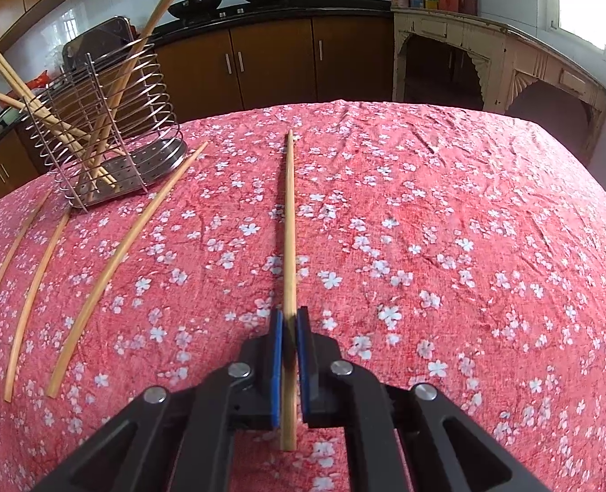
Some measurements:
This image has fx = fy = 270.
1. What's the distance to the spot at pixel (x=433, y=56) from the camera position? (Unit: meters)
I'd estimate 1.047m.
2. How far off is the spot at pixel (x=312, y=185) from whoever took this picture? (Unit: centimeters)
Maybe 20.3cm.
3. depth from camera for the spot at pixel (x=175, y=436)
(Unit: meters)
0.057m, roughly.
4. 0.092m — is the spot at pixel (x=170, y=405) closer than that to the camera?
Yes
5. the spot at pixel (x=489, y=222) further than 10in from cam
No
